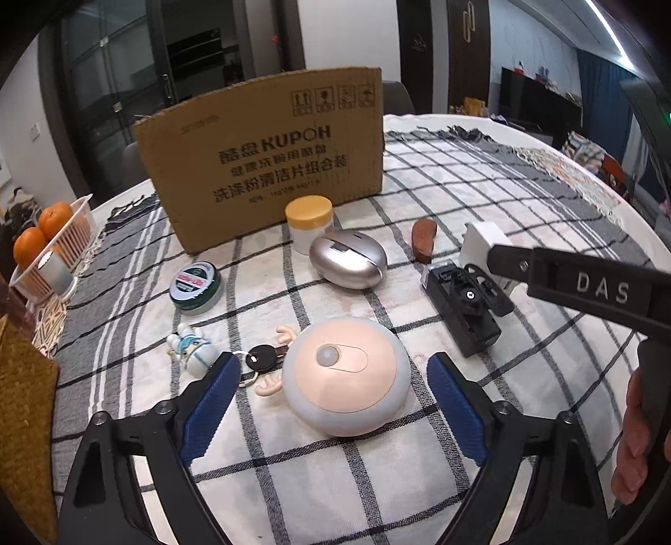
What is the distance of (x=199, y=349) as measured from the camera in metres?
0.143

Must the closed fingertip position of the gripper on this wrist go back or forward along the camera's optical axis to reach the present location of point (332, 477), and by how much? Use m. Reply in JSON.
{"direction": "back", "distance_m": 0.020}

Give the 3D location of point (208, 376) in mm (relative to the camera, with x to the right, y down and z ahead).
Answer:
(-48, 35, 87)

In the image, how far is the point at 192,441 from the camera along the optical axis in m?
0.061

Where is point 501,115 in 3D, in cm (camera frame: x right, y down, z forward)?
(205.2, -207.0, 211.7)

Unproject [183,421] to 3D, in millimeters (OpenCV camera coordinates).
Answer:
(-46, 42, 62)

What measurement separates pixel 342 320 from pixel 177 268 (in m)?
0.195

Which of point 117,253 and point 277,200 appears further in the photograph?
point 117,253

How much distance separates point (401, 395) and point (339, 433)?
0.037 metres

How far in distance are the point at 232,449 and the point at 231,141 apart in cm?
22.8

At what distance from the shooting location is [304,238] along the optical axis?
21.4 cm

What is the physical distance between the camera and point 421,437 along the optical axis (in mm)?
120

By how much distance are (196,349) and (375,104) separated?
0.844ft

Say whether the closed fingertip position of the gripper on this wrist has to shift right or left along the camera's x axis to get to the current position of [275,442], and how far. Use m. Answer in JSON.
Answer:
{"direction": "left", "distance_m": 0.033}

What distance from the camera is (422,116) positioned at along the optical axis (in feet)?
2.030

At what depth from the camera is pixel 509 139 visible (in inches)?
19.73

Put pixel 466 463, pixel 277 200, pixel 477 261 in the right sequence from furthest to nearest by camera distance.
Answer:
pixel 277 200 → pixel 477 261 → pixel 466 463

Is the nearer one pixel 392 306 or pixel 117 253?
pixel 392 306

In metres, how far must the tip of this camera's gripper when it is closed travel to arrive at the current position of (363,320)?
0.028

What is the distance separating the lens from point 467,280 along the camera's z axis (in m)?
0.150

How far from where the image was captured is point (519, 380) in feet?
0.429

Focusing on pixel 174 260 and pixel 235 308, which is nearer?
pixel 235 308

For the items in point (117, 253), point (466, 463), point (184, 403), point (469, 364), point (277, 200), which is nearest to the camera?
point (184, 403)

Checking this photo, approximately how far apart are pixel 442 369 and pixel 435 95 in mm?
3233

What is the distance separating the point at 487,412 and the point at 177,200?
0.854 ft

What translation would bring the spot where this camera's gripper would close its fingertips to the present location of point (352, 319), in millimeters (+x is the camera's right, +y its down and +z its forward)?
(12, -15, 15)

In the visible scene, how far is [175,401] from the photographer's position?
70 mm
